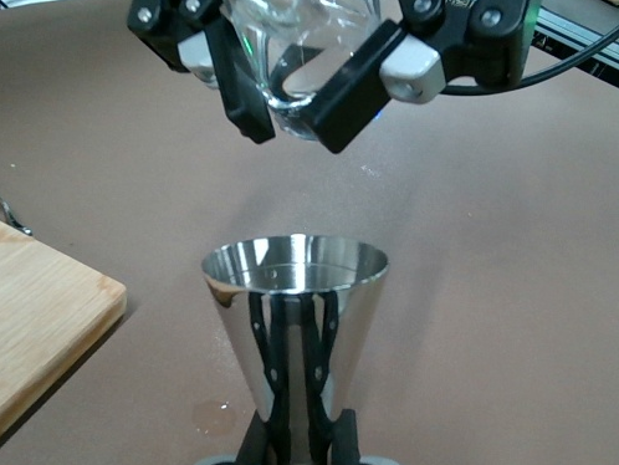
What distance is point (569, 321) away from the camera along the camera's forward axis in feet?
1.16

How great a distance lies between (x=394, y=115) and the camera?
545mm

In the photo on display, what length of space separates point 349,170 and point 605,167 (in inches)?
16.28

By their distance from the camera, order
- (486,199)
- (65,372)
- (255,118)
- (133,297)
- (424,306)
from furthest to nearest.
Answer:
1. (486,199)
2. (424,306)
3. (133,297)
4. (65,372)
5. (255,118)

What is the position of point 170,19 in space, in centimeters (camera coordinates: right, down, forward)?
(-5.5, -8.5, 19.9)

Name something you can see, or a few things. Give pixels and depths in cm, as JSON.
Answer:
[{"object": "cup", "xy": [293, 37], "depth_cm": 17.2}, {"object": "polished jigger", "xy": [293, 325], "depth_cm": 10.3}]

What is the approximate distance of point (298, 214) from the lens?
1.176 feet

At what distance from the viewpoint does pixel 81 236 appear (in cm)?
28.2

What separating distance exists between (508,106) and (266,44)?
1.992ft

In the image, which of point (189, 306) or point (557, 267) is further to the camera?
point (557, 267)

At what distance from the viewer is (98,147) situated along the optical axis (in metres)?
0.35

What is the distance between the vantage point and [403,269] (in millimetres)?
344

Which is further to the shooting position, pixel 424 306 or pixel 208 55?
pixel 424 306

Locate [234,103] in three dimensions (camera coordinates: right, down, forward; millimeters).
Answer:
(-28, -48, 183)

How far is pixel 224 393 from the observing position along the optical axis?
0.768 ft

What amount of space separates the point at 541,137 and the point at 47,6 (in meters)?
0.59

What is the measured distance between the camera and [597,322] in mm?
362

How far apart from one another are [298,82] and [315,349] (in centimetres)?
10.6
